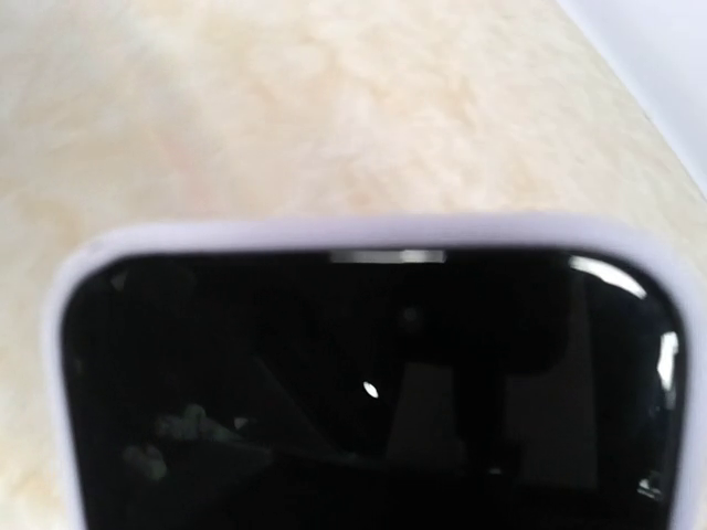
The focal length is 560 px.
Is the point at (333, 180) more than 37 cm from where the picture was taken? No.
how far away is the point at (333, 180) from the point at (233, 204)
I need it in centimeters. Around 5.7 cm.
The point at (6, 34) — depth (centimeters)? Around 24.9 cm.
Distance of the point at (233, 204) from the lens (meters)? Around 0.262 m.
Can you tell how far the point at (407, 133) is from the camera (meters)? Around 0.328 m.
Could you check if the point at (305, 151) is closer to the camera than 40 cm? Yes.
